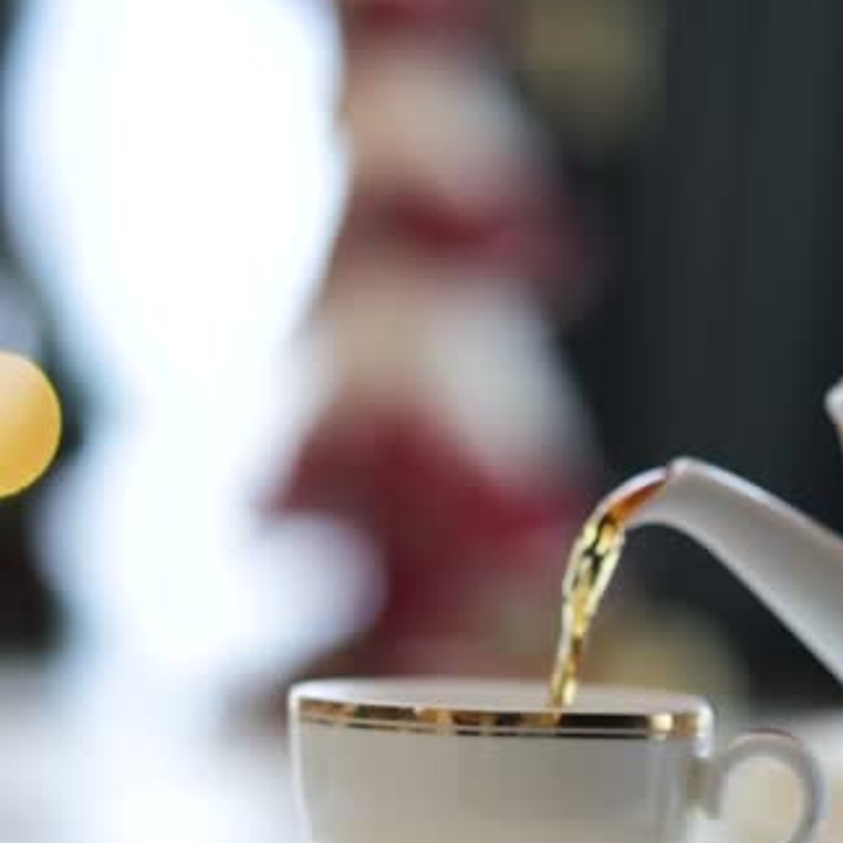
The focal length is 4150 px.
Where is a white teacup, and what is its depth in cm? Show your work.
Position in the image: (519, 802)
Edge pixels: (300, 787), (820, 813)
Span in pixels = sqrt((820 - 300)^2 + (813 - 787)^2) = 521 px
Physical span: about 11.1 cm
Depth = focal length * physical span / span in pixels = 4150 * 11.1 / 521 = 88.4 cm
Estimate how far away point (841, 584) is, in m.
0.956
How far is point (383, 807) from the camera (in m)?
0.889
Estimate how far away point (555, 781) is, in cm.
87.9
